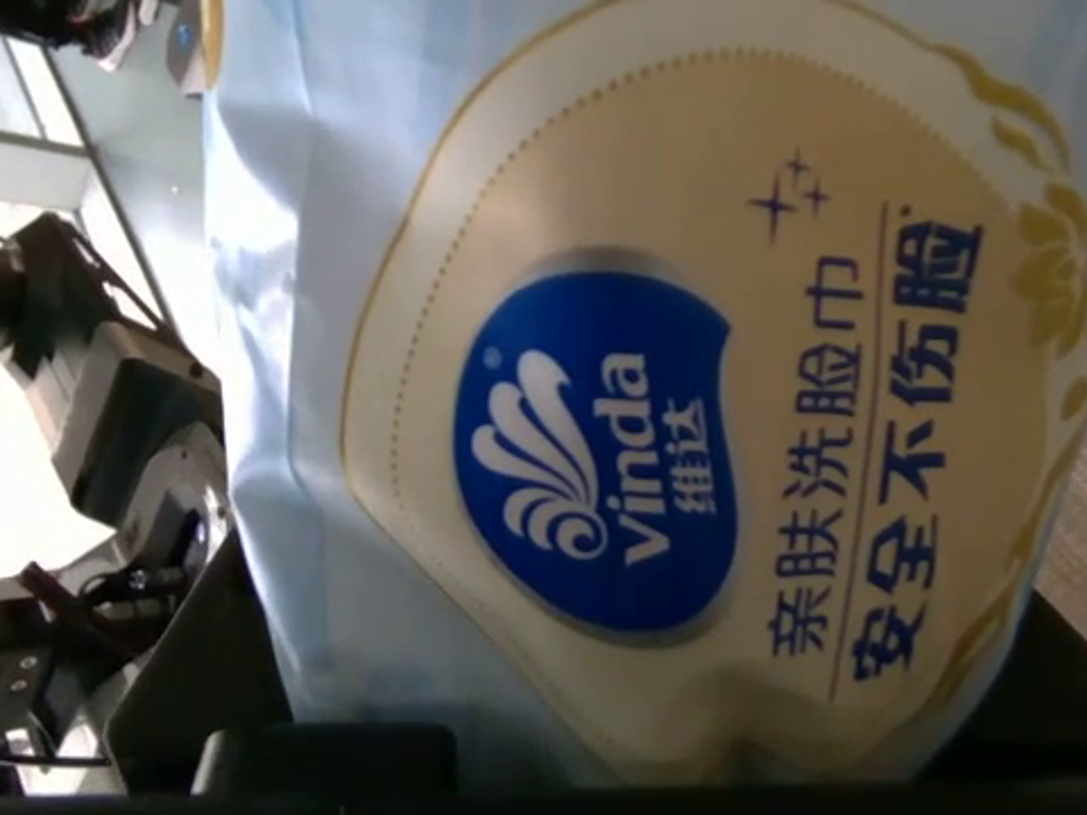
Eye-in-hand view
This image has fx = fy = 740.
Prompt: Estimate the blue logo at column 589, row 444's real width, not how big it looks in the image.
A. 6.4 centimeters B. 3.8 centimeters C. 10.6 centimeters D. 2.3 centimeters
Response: D

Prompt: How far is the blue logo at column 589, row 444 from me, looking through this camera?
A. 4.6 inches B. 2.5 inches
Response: B

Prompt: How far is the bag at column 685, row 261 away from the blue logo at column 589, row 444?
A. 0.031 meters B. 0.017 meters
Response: B

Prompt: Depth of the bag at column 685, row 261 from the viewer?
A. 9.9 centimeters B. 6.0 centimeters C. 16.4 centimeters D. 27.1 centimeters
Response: B

